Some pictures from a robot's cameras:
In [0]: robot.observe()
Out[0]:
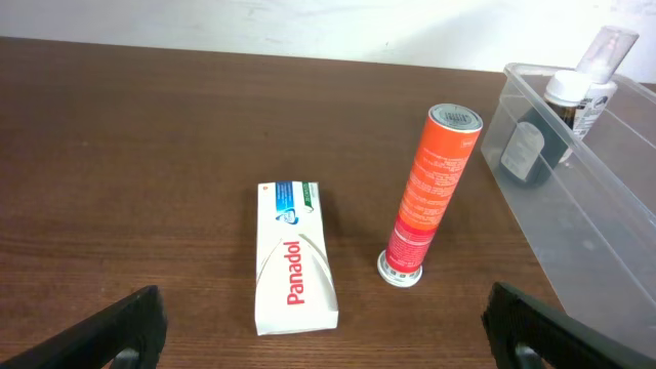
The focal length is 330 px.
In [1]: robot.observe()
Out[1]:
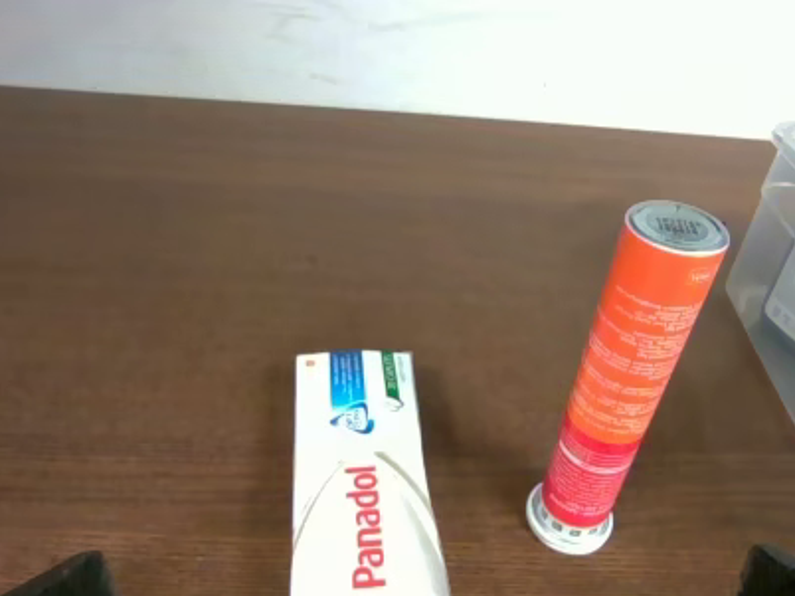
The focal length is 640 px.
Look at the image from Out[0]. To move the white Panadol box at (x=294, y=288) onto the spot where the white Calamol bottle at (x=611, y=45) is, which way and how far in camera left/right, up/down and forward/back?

0.28 m to the right, 0.19 m up and 0.09 m forward

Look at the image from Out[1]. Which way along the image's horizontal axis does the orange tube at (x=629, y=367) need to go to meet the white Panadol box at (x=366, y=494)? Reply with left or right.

left

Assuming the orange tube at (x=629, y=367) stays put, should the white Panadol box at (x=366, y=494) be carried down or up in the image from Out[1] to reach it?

up

